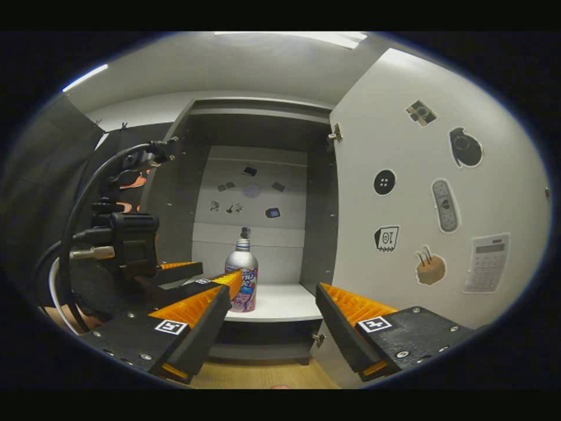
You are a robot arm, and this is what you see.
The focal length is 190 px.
- Would the spot at pixel [360, 224] be more than 22 centimetres from the camera in this shot?
- Yes
- Would the shelf at [284, 303] be more than 70 centimetres from the camera in this shot?
- No
- Would the bottle at [248, 279] be more than 20 centimetres from the camera in this shot?
- Yes
- Would the spot at pixel [180, 161] be more than 26 centimetres from the camera in this shot?
- Yes
- Would the spot at pixel [401, 175] be more than 30 centimetres from the camera in this shot?
- No
- Would the spot at pixel [314, 167] be more than 90 centimetres from the camera in this shot?
- No
- Estimate depth: the spot at pixel [294, 287]. Measure in cm.
- Approximately 57.9 centimetres
